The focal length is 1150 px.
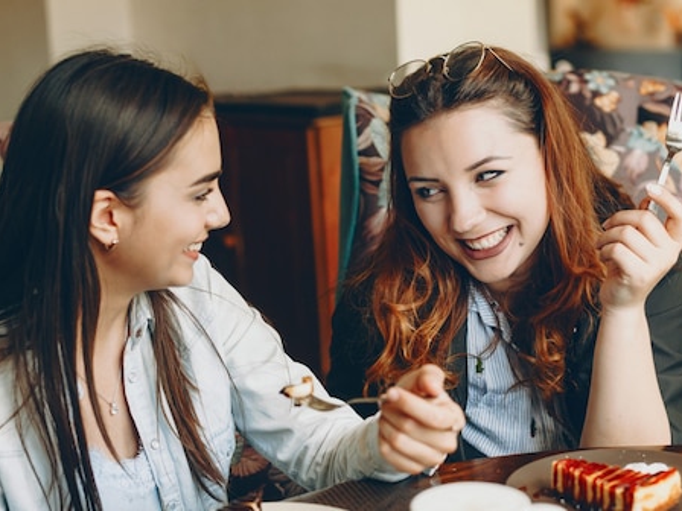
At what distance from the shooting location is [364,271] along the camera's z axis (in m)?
1.85

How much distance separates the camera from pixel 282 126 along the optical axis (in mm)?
3131

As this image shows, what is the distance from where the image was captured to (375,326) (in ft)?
5.84

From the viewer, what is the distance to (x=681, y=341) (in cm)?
170

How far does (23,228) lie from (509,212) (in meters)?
0.68

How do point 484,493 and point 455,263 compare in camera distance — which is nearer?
point 484,493

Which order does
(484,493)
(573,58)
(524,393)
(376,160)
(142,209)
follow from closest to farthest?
1. (484,493)
2. (142,209)
3. (524,393)
4. (376,160)
5. (573,58)

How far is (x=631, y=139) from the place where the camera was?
2097 millimetres

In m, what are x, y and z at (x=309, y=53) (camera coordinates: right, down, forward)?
(-0.10, -0.63, 3.59)

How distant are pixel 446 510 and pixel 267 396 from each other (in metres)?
0.49

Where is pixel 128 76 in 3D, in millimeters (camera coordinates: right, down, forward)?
(-253, -213, 1369)

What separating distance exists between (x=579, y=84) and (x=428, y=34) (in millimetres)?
1149

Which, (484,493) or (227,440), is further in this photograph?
(227,440)

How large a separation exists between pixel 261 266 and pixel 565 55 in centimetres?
105

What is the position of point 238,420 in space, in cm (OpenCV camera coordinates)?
(-14, 23, 160)

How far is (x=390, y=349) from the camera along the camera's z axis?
68.0 inches

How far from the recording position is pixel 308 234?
3.10 meters

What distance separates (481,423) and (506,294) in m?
0.20

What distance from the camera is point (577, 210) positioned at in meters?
1.69

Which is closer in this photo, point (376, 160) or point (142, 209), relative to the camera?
point (142, 209)

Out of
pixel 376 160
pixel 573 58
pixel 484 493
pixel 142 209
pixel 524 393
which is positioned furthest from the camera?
pixel 573 58

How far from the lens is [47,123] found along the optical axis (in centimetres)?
133

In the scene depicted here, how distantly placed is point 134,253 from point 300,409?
1.08ft
